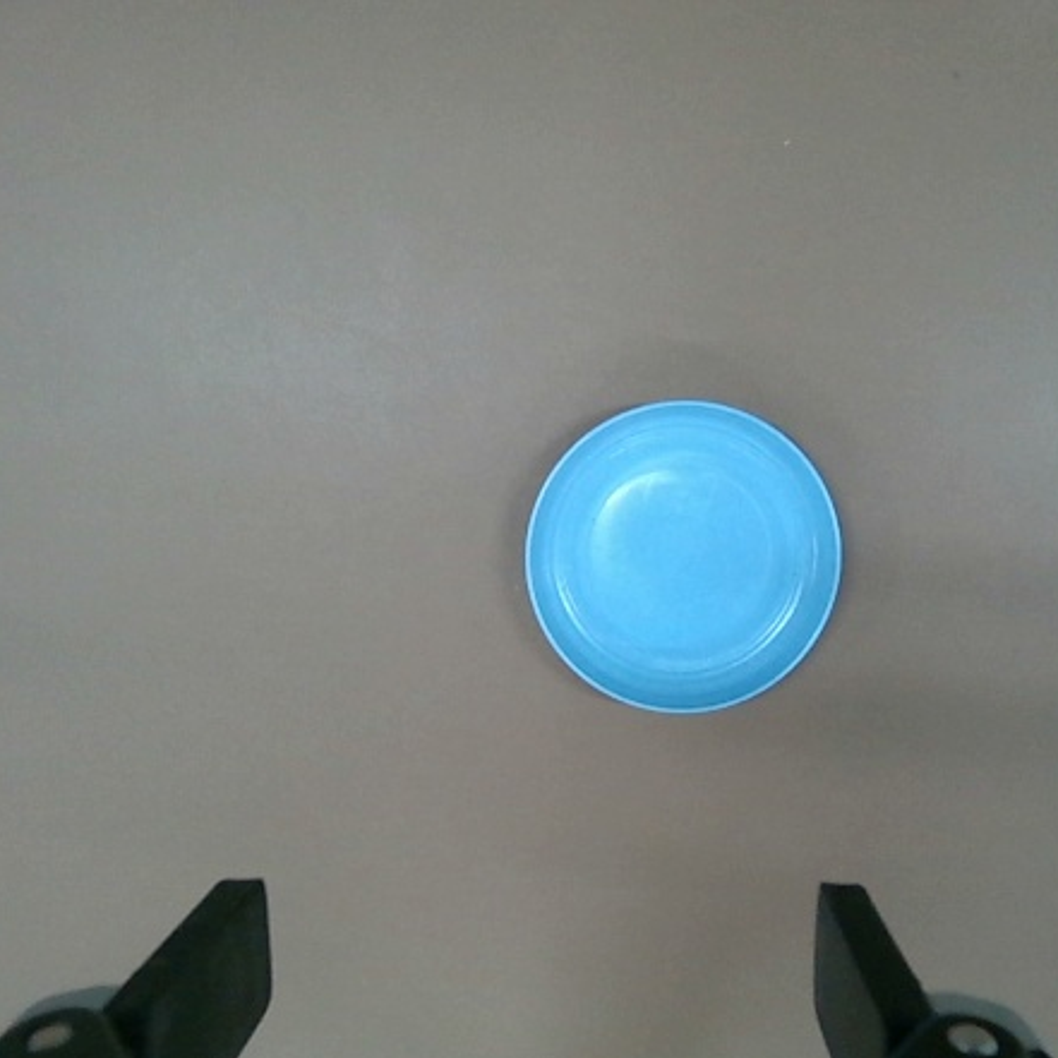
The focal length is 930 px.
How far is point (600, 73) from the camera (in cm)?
57.2
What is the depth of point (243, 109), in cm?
57.6
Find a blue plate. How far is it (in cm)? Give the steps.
Location: (684, 545)
Edge pixels: (526, 556), (840, 556)
Size in pixels = 840 − 526 = 314 px
Real size ≈ 20.0 cm
Distance = focal length × real size / size in pixels = 930 × 20.0 / 314 = 59.2 cm
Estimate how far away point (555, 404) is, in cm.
60.1
